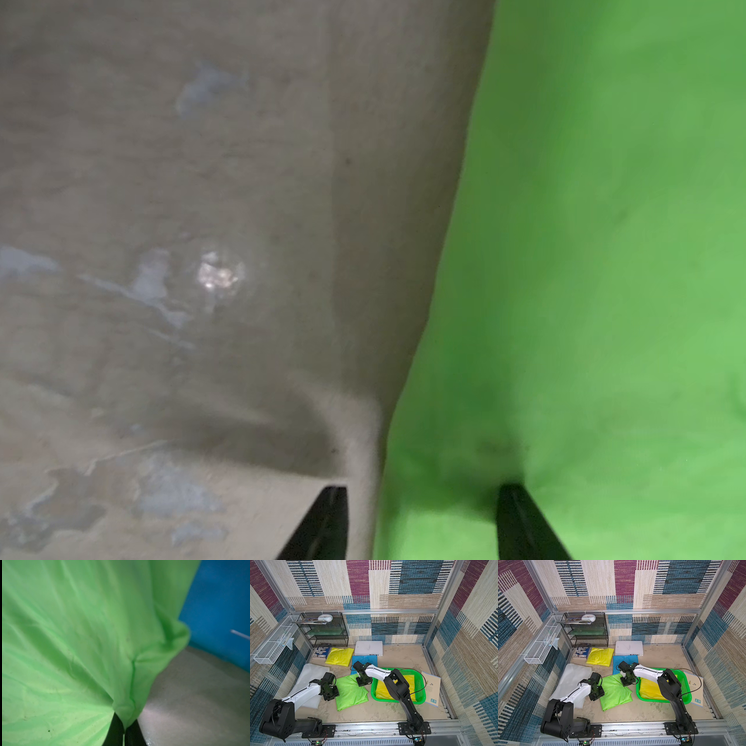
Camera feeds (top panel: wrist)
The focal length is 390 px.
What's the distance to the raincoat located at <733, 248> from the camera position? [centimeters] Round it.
about 7 centimeters
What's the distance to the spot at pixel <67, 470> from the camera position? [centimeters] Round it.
about 10 centimeters
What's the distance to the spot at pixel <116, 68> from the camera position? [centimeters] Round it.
about 7 centimeters
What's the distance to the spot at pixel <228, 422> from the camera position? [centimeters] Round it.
about 10 centimeters
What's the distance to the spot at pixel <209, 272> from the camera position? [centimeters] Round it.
about 8 centimeters
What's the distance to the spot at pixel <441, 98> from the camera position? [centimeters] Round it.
about 7 centimeters
